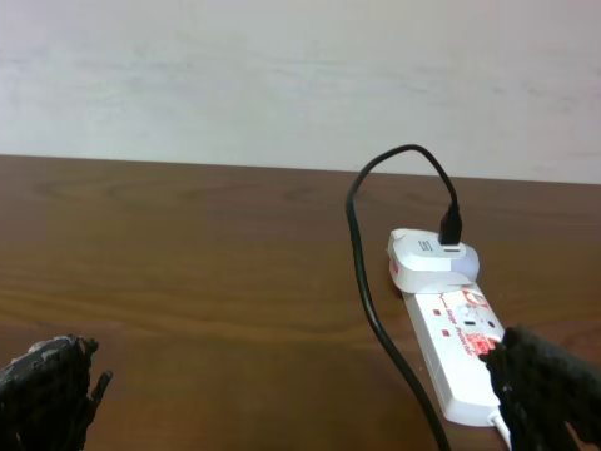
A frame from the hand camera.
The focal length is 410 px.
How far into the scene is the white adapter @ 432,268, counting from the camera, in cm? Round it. Approx. 33 centimetres.
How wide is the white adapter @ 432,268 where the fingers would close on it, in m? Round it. Approx. 0.07 metres.
